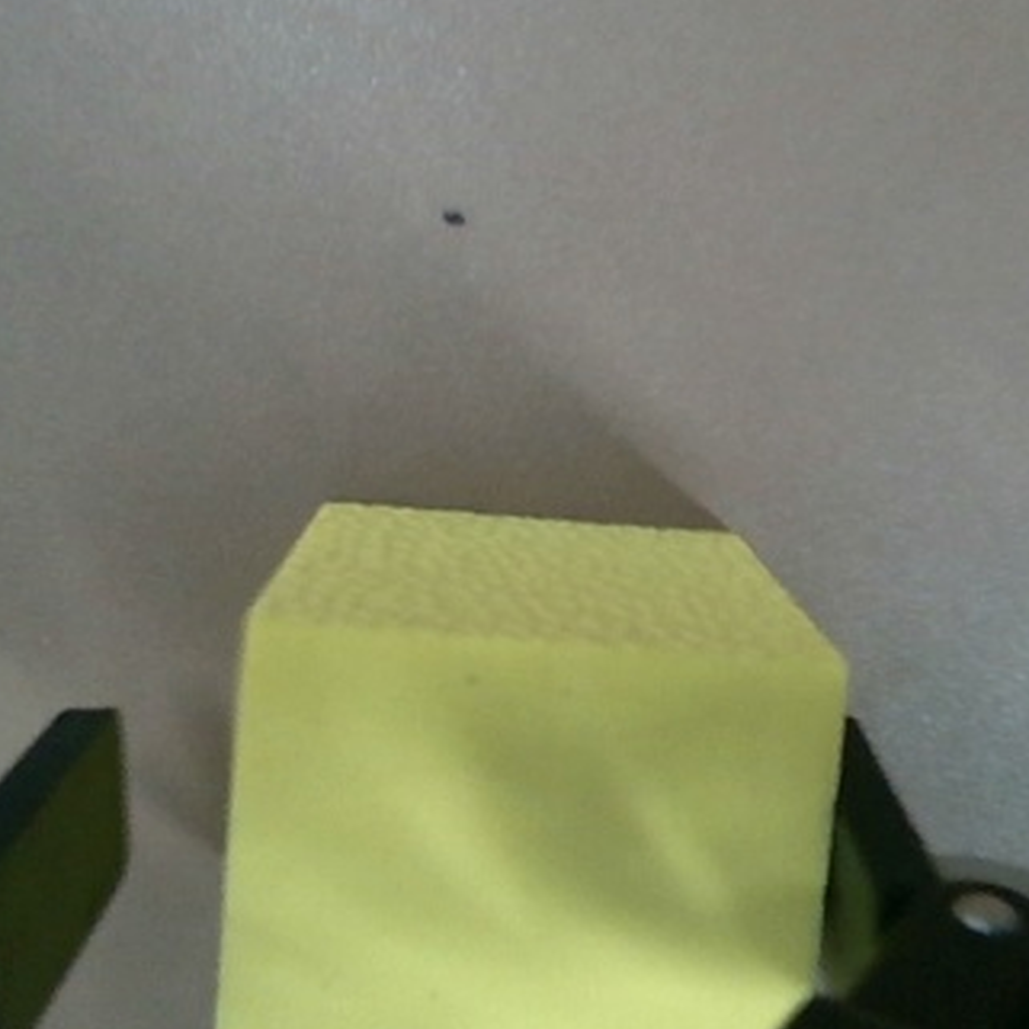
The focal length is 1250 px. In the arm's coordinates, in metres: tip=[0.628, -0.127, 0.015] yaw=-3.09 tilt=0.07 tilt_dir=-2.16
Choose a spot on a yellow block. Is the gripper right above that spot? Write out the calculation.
Yellow block: pixel (527, 783)
Where the gripper would land: (457, 804)
Gap right in the image ≈ 0.009 m
Gap up in the image ≈ 0.018 m
Image right, in the arm's axes = (cos(yaw), sin(yaw)) = (cos(-3.09), sin(-3.09)) = (-0.999, -0.052)
Image up, in the arm's axes = (-sin(yaw), cos(yaw)) = (0.052, -0.999)
Move = gap right × image right + gap up × image up = 0.009 × (-0.999, -0.052) + 0.018 × (0.052, -0.999) = (-0.008, -0.018) m
Goal = tip + move = (0.628, -0.127) + (-0.008, -0.018) = (0.620, -0.145) m
Length of the move = √((-0.008)² + (-0.018)²) = 0.01970 m
Lined up (within 0.02 m)? 0.01970 < 0.02, so yes
